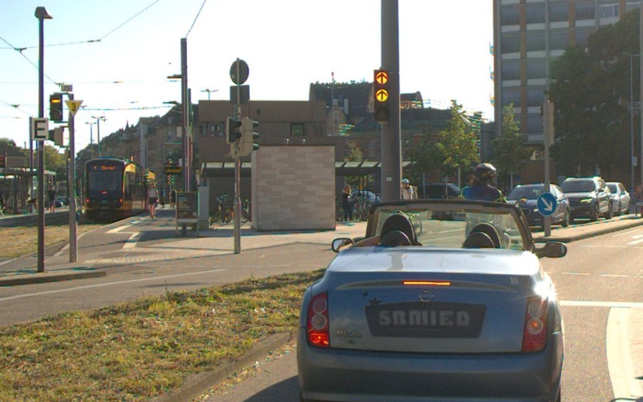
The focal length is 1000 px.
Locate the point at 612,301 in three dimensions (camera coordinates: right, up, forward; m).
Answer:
(3.89, -1.28, 13.08)

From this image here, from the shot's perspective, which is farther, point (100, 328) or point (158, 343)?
point (100, 328)

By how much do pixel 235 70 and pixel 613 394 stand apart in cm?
1874

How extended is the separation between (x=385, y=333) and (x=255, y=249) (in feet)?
66.5

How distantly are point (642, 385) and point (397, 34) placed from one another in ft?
31.8

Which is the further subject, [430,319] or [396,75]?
[396,75]

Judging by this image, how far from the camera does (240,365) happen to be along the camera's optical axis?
322 inches

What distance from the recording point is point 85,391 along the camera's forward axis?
6.95 meters

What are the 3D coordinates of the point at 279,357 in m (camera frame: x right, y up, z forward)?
(-0.37, -1.33, 8.99)

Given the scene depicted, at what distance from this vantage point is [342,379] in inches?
227

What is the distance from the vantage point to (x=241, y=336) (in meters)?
9.42

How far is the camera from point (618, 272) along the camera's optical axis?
17.1 metres

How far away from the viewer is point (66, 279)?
18465 mm

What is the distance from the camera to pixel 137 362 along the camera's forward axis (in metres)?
8.02

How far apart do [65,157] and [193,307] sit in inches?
470

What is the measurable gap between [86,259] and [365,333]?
18272 millimetres

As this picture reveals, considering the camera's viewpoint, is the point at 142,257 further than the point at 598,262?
Yes

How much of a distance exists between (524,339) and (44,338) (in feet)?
16.9

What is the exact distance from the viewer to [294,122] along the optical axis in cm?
7307

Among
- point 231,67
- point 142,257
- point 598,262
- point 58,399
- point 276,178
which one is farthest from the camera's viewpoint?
point 276,178

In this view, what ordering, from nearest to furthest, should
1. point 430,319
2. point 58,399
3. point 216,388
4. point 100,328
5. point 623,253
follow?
point 430,319 → point 58,399 → point 216,388 → point 100,328 → point 623,253

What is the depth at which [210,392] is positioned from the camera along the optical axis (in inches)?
291

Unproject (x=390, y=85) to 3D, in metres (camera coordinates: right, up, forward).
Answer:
(1.13, 1.79, 16.19)
